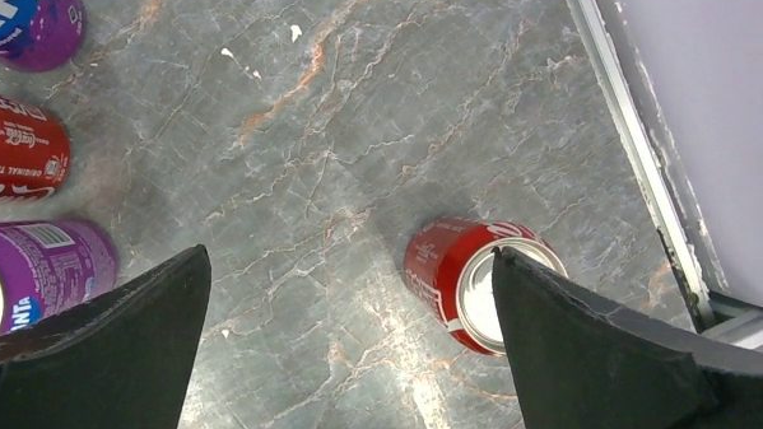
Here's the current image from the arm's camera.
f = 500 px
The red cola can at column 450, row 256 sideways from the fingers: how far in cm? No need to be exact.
5 to the right
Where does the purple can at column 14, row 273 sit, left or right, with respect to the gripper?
left
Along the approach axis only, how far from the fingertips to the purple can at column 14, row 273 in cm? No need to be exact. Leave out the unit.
3
